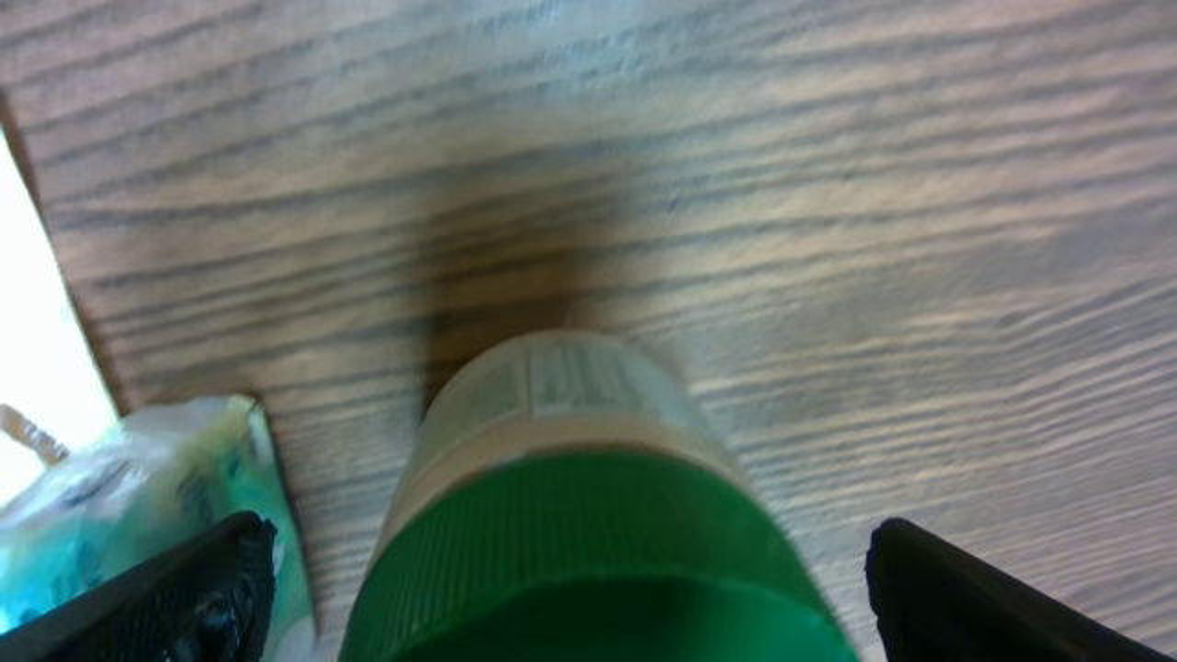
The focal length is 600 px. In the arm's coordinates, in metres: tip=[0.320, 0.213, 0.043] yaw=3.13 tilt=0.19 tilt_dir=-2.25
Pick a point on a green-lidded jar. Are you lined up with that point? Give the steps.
Green-lidded jar: pixel (582, 545)
Spot straight below the gripper: (558, 418)
Offset right in the picture: about -0.003 m
Offset up in the picture: about 0.017 m (as if seen from straight overhead; perspective puts the point's pixel below the landing spot)
Picture right, in the arm's axes = (cos(yaw), sin(yaw)) = (cos(3.13), sin(3.13)) = (-1.000, 0.012)
Picture up, in the arm's axes = (-sin(yaw), cos(yaw)) = (-0.012, -1.000)
Move = offset right * picture right + offset up * picture up = -0.003 * (-1.000, 0.012) + 0.017 * (-0.012, -1.000) = (0.003, -0.017) m
Goal = tip + move = (0.320, 0.213) + (0.003, -0.017) = (0.323, 0.196) m
Distance to move = sqrt(0.003^2 + (-0.017)^2) = 0.017 m
Lined up (within 0.02 m)? 0.017 < 0.02, so yes
